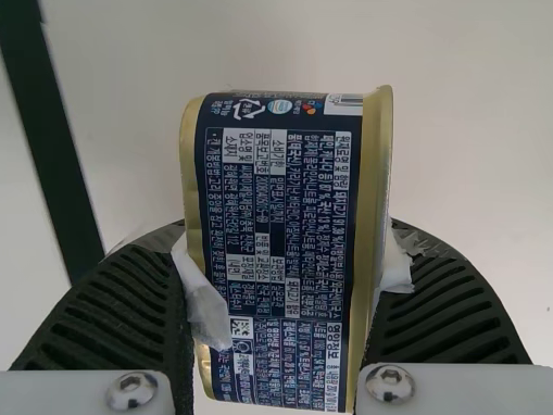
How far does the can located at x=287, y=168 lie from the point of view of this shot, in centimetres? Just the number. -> 9.7
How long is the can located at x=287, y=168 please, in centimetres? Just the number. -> 7.8
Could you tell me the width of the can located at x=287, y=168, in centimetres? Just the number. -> 4.5
